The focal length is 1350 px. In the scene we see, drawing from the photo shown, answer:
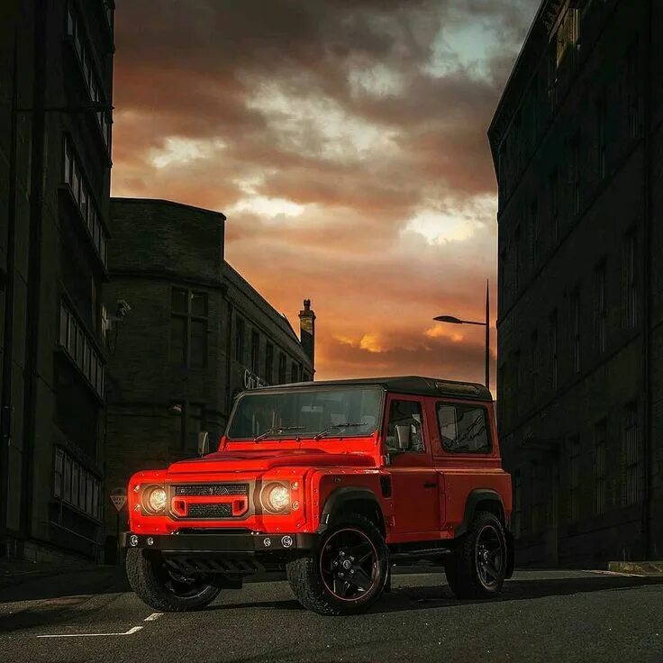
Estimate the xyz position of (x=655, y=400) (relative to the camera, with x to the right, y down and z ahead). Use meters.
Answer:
(7.15, 1.52, 29.77)

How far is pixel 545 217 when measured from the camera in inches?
1736

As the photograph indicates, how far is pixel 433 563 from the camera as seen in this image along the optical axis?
1459 centimetres

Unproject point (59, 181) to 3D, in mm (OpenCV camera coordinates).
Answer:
(-7003, -3855, 34656)

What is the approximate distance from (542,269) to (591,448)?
31.2 ft

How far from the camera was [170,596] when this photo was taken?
1310cm

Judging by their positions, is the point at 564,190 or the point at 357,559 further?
the point at 564,190

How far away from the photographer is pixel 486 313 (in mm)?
44812

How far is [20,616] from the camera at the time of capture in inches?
522

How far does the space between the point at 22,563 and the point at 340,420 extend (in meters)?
16.7

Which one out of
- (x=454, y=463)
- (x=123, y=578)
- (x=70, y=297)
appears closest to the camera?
(x=454, y=463)

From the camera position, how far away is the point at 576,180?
39.6 metres

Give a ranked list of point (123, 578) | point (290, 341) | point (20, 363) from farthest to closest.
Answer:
point (290, 341)
point (20, 363)
point (123, 578)

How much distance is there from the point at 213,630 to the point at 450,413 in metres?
4.35

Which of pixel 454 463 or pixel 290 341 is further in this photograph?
pixel 290 341

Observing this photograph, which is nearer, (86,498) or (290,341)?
(86,498)

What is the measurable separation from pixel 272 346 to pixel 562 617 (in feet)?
177

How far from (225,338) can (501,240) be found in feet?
39.2

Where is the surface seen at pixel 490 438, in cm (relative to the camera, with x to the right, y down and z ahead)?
(177, 119, 1500)

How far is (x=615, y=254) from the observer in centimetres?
3391

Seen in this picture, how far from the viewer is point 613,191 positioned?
113 ft

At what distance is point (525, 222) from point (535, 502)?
10067 mm

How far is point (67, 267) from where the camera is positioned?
38.4 metres
